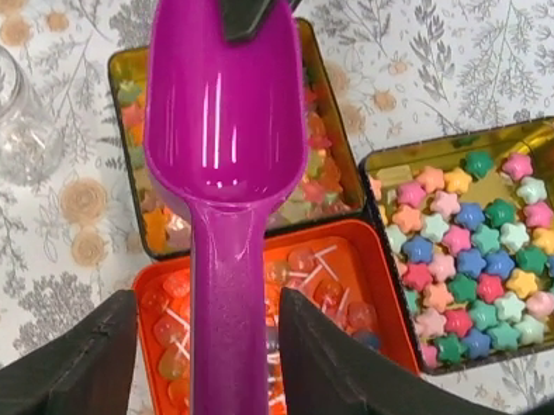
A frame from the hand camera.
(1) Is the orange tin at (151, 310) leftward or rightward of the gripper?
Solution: My answer: left.
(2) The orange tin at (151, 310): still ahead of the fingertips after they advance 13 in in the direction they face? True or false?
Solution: false
